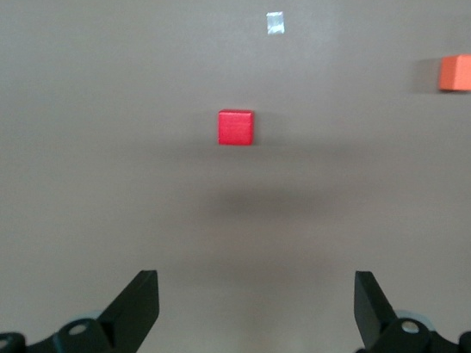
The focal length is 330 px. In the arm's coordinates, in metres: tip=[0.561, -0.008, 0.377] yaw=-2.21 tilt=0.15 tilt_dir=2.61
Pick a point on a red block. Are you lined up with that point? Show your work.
Red block: at (236, 123)
Going straight down, the gripper lands at: (267, 134)
Offset right in the picture ≈ -0.045 m
Offset up in the picture ≈ 0.027 m
Picture right, in the arm's axes = (cos(yaw), sin(yaw)) = (cos(-2.21), sin(-2.21)) = (-0.597, -0.803)
Picture up, in the arm's axes = (-sin(yaw), cos(yaw)) = (0.803, -0.597)
Move = offset right * picture right + offset up * picture up = -0.045 * (-0.597, -0.803) + 0.027 * (0.803, -0.597) = (0.049, 0.020) m
Target = tip + move = (0.561, -0.008) + (0.049, 0.020) = (0.610, 0.012) m
Length of the move = sqrt(0.049^2 + 0.020^2) = 0.053 m
Lined up (within 0.02 m)? 0.053 >= 0.02, so no
